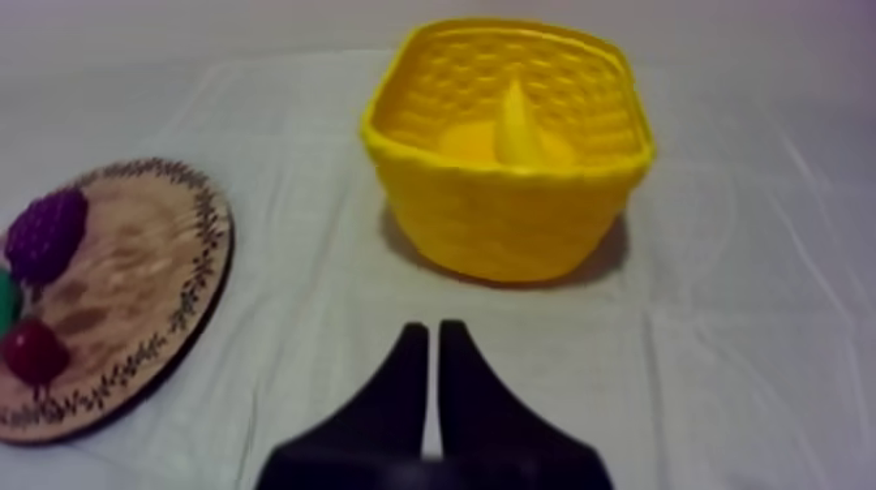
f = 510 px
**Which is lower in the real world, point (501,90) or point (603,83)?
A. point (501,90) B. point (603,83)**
A

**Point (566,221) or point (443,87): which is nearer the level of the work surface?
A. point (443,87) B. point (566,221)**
A

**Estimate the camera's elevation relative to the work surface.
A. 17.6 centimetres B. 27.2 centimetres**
B

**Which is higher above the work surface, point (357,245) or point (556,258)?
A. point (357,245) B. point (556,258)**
B

